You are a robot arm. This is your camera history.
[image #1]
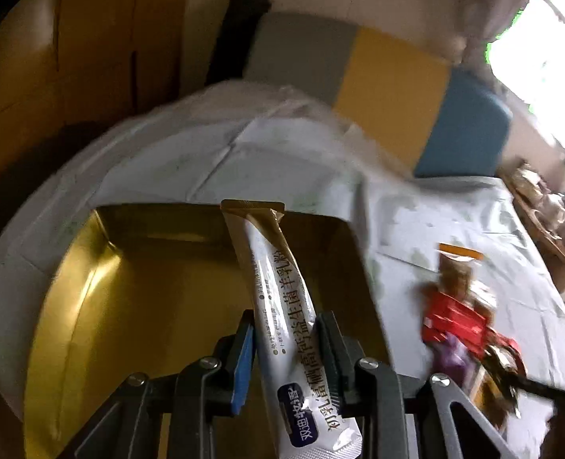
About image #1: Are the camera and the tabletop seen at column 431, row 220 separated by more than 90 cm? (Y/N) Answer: N
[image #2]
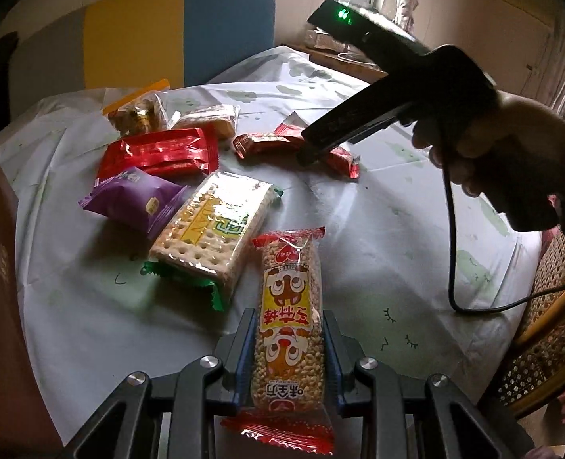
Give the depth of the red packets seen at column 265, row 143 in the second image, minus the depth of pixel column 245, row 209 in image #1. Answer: 9.2 cm
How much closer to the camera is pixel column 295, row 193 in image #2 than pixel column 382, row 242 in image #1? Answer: 10.8 cm
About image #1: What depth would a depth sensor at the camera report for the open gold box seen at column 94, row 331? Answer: 16.4 cm
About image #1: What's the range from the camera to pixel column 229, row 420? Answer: 14.2 cm
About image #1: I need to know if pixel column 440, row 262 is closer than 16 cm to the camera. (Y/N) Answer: N
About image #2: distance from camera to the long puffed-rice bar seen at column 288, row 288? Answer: 10.6 cm
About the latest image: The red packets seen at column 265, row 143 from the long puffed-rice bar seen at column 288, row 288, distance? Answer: 16.7 cm
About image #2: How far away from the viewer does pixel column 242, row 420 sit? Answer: 7.4 cm
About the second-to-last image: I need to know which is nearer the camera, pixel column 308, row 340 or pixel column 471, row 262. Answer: pixel column 308, row 340
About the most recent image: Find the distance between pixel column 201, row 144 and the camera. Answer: 20.8 cm
